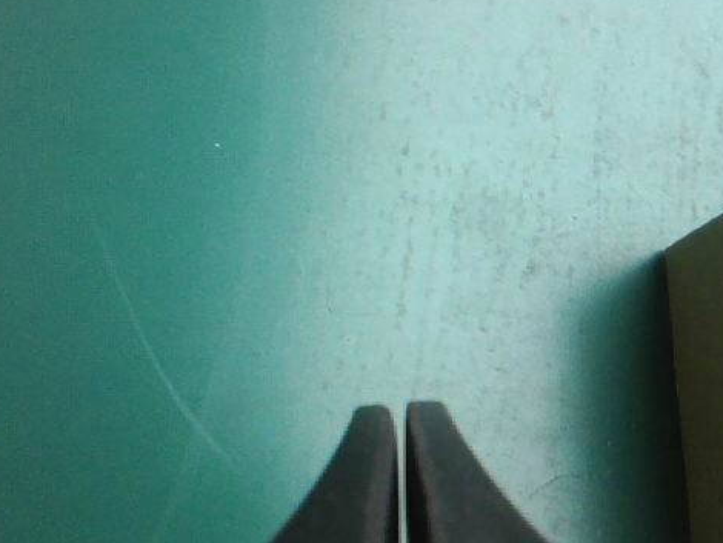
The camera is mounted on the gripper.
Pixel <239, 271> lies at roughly 0.299 m from the camera.
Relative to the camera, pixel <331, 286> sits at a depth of 0.302 m.
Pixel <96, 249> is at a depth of 0.294 m.
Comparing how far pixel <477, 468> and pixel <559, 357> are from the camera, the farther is pixel <559, 357>.
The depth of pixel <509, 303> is 0.309 m.
